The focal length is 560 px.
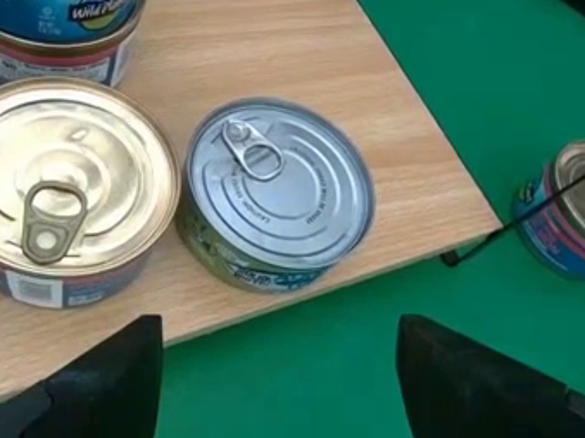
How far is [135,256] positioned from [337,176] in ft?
0.34

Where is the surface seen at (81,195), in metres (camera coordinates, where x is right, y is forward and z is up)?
(-0.077, 0.195, 0.009)

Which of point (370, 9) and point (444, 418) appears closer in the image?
point (444, 418)

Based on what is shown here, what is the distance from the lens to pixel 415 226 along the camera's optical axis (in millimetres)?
309

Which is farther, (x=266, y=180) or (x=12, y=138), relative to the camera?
(x=266, y=180)

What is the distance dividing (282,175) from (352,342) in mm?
114

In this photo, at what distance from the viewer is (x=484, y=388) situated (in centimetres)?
8.0

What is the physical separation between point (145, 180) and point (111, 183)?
0.01m

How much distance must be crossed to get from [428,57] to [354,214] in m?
0.25

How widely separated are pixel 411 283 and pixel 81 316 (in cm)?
20.2

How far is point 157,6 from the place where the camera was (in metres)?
0.31

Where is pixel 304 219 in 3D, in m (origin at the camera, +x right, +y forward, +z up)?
(0.004, 0.242, -0.001)

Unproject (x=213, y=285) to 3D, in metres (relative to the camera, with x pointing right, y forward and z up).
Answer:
(-0.036, 0.245, -0.030)

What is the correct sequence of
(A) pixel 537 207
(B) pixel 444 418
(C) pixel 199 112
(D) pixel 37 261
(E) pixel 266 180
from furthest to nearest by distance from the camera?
(A) pixel 537 207 → (C) pixel 199 112 → (E) pixel 266 180 → (D) pixel 37 261 → (B) pixel 444 418

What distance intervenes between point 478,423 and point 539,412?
0.040 feet

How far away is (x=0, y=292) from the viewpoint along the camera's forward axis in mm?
206

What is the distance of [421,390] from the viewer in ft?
0.32

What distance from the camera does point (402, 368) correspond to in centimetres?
10.5

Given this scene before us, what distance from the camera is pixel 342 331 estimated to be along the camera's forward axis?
1.024 ft

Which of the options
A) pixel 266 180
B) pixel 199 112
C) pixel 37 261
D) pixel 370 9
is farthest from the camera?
pixel 370 9

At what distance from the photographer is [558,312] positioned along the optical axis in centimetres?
37.8

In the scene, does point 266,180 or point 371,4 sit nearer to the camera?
point 266,180

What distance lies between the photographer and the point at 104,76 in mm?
251
